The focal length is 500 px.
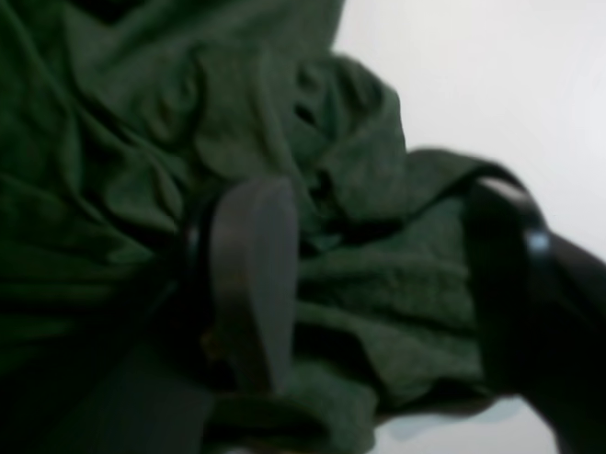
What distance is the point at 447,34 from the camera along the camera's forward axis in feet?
0.841

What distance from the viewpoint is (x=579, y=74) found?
0.772 ft

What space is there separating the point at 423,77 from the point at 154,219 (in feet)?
0.483

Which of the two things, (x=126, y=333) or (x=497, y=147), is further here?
(x=497, y=147)

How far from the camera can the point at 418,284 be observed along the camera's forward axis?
0.199 meters

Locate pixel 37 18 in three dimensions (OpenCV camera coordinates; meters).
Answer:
(-0.130, -0.104, 0.281)

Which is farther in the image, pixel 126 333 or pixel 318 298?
pixel 318 298

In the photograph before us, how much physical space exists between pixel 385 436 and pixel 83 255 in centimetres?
16.2

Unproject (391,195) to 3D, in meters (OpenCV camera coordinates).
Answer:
(0.036, -0.013, 0.198)

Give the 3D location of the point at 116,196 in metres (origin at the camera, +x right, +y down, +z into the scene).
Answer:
(-0.080, -0.013, 0.239)

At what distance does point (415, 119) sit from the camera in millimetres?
253

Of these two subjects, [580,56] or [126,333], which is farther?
[580,56]

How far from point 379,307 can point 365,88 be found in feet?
0.298

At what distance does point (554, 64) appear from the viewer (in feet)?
0.785

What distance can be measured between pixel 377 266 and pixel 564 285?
0.420 feet

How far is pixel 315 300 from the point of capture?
207mm

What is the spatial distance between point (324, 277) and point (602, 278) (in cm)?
13.7

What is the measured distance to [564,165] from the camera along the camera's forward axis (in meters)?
0.233

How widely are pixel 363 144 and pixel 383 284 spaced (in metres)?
0.056

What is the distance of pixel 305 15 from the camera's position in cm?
25.8

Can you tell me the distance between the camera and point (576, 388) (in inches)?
2.65
